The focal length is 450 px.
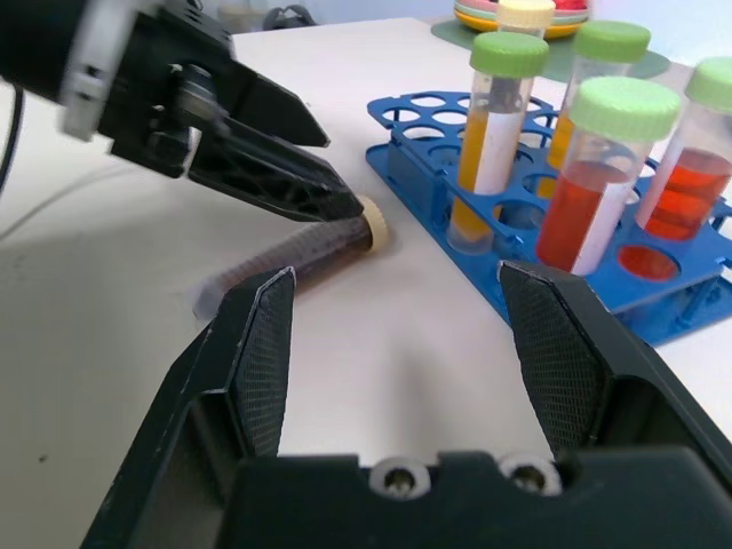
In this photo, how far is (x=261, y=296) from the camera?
3.19 inches

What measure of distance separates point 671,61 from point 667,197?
49.5 cm

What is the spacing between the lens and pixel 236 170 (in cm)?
16.6

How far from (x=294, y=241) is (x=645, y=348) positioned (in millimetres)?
193

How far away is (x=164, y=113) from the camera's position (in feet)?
0.537

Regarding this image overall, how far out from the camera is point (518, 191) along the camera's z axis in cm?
24.2

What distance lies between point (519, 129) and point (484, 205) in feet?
0.135

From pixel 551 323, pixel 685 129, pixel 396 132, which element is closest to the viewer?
pixel 551 323

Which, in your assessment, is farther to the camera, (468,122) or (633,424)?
(468,122)

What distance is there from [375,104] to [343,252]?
0.451 ft

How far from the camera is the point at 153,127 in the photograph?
0.541ft

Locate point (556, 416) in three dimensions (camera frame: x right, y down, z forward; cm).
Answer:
(3.4, 2.5, 7.7)

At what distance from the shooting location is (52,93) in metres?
0.154

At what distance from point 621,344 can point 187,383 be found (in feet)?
0.210

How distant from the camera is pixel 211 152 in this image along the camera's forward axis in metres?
0.160

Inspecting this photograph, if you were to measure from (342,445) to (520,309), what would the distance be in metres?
0.110

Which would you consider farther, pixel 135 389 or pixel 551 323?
pixel 135 389

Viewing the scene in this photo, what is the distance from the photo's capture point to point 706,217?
20.8cm

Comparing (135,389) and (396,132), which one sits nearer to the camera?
(135,389)

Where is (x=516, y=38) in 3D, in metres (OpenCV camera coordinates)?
(0.073, -0.112, 0.211)

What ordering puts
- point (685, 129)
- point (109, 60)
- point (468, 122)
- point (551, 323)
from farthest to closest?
point (468, 122)
point (685, 129)
point (109, 60)
point (551, 323)

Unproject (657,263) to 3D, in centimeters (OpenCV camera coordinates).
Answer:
(13.7, -0.5, 20.7)

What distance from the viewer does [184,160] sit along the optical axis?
167mm
